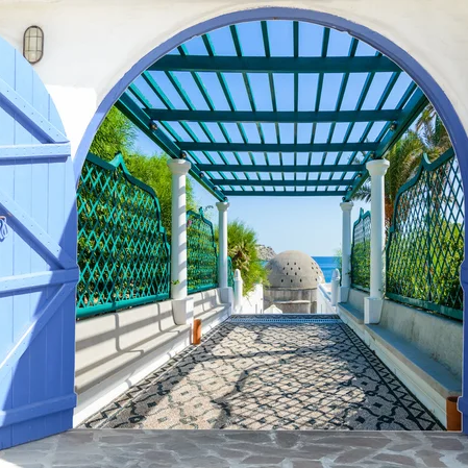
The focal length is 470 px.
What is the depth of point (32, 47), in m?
3.727
